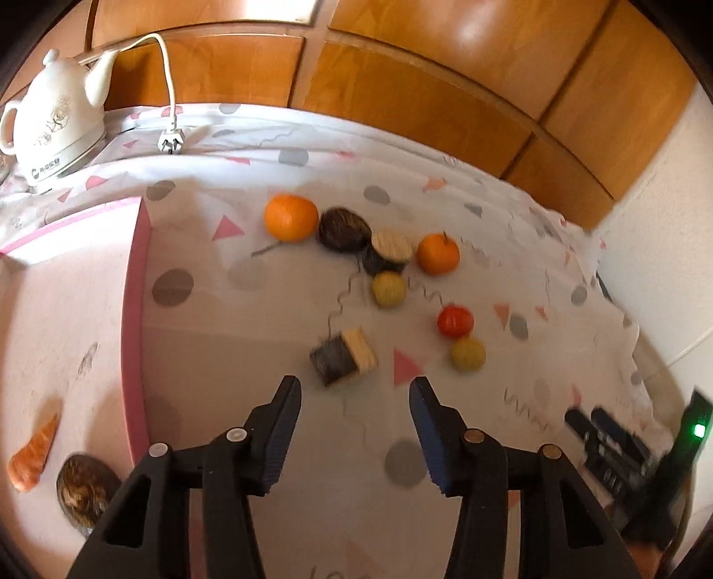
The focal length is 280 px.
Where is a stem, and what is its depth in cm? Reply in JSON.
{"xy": [445, 237], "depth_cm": 22.6}
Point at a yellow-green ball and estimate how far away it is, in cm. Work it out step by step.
Position in the image: (389, 290)
Opposite edges: (389, 271), (389, 308)
Size in the image = 308 − 271 = 37 px
True size ≈ 2.7 cm
Depth = focal length × true size ÷ size in the image = 280 × 2.7 ÷ 37 = 20.4 cm
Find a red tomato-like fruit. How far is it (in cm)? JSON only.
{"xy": [455, 322], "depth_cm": 19.4}
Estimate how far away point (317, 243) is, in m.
0.21
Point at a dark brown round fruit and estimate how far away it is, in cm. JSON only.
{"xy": [344, 228], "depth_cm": 20.7}
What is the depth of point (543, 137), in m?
0.33
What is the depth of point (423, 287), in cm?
23.3
